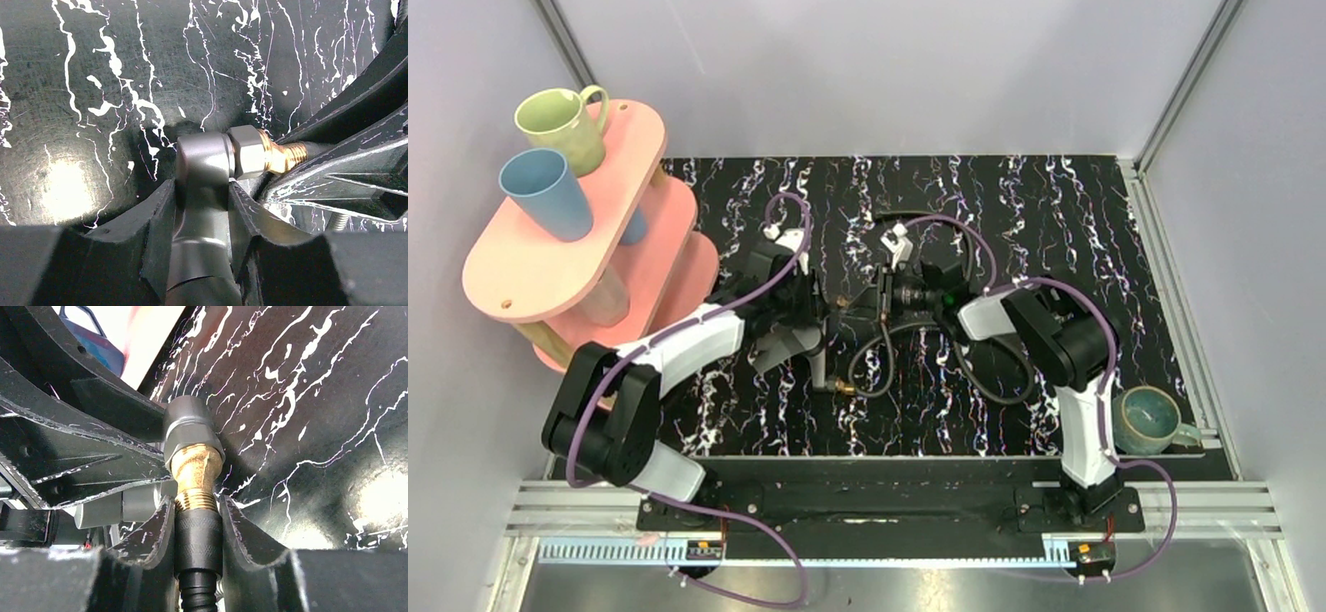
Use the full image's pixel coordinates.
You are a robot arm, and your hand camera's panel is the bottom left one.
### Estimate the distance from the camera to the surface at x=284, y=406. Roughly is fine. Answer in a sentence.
Its depth is about 0.20 m.

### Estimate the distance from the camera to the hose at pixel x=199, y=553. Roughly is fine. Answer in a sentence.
Its depth is about 0.11 m.

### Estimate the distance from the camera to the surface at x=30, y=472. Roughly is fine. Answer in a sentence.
Its depth is about 0.14 m.

